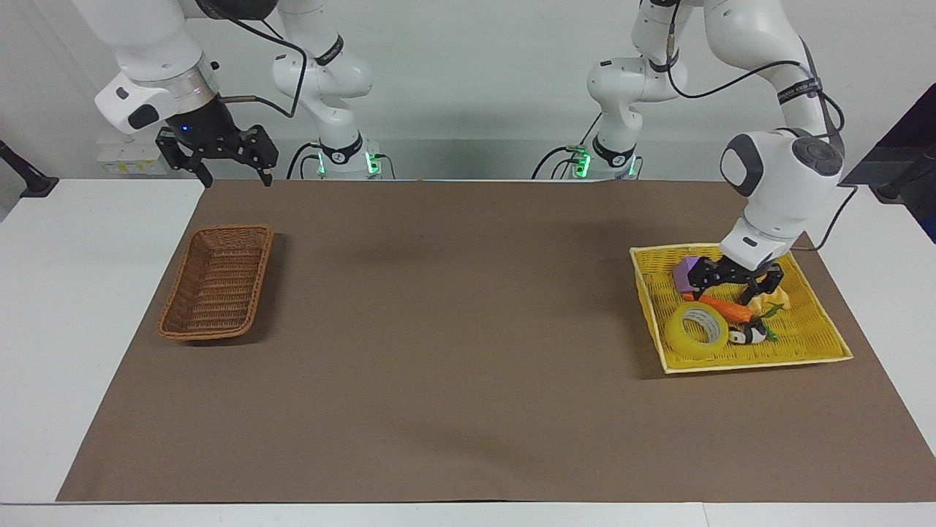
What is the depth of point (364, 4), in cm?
146.7
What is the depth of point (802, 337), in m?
0.965
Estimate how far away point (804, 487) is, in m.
0.805
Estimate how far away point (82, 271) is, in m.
1.049
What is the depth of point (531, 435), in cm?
84.5
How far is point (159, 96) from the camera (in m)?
0.504
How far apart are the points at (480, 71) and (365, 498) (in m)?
1.440
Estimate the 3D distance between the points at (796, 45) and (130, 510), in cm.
134.7
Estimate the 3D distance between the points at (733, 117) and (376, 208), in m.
1.553
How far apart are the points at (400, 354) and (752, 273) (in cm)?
67.4
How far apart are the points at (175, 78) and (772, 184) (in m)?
0.799
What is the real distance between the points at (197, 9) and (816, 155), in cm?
81.3
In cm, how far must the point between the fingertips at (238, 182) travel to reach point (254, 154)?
6.7
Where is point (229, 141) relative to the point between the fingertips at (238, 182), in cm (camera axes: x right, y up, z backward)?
3.3, 4.0, 8.9
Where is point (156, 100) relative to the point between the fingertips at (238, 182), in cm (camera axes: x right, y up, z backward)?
0.7, 5.7, 19.5
